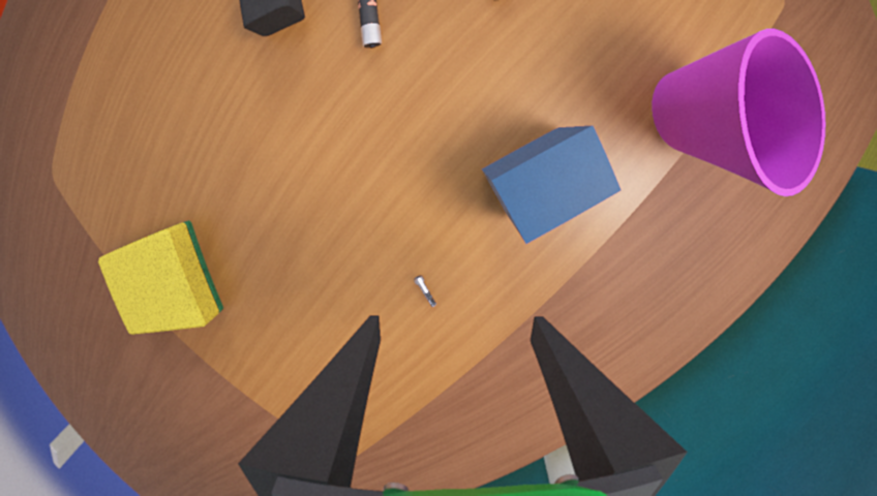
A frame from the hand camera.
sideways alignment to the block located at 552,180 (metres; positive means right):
0.040
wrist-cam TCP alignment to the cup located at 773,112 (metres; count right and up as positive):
0.174, 0.114
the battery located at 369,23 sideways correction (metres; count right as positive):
-0.044
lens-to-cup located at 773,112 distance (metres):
0.115
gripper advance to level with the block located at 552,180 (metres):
0.012
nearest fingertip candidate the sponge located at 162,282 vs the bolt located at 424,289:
bolt
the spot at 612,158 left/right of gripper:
right
